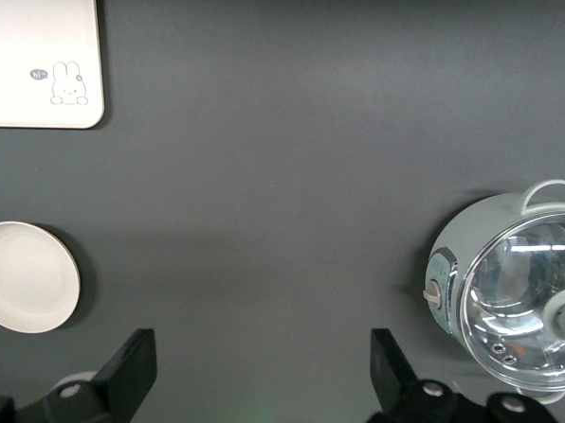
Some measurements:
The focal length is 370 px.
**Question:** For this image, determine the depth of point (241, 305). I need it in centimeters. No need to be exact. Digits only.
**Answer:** 62

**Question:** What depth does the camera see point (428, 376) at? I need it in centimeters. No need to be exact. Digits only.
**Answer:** 63

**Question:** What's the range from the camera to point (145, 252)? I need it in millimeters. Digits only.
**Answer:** 609

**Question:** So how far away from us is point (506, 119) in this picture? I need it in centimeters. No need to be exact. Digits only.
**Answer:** 54

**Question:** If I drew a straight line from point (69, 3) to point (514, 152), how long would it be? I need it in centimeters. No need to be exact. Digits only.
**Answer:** 69

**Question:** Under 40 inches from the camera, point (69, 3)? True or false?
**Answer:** True

